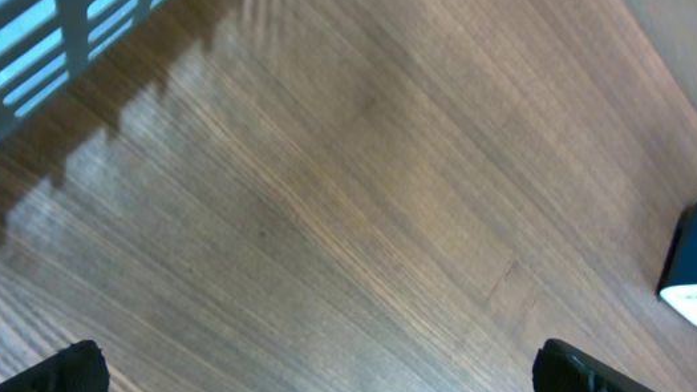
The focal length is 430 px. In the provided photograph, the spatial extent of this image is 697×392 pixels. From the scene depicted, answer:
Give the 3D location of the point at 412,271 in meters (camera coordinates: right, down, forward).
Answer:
(0.043, 0.052, 0.296)

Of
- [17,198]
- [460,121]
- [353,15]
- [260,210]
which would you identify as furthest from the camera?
[460,121]

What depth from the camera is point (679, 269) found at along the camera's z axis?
1.324 feet

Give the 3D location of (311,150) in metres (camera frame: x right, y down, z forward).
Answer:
(-0.024, -0.028, 0.272)

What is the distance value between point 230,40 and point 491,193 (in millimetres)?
216

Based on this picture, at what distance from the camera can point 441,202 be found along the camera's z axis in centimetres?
31.3

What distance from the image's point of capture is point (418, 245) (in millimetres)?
300

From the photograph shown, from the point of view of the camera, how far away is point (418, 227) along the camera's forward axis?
0.302 m

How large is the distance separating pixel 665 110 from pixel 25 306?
21.64 inches

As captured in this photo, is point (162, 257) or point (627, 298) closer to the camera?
point (162, 257)

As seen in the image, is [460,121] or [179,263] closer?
[179,263]

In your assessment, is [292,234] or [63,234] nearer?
[63,234]

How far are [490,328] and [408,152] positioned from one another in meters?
0.144

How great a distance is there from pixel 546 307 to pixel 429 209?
0.134m

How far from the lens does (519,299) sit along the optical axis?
0.336m

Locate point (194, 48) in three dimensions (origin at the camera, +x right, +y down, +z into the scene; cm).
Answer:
(-8.9, -8.5, 24.7)

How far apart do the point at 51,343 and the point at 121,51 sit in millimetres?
156

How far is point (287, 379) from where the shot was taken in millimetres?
250

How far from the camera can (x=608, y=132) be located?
1.324 feet

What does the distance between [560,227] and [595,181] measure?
62 mm

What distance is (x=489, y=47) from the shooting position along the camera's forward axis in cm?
34.9

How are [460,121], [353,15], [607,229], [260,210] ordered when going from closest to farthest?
[260,210] → [353,15] → [460,121] → [607,229]

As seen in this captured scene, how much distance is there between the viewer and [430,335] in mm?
297
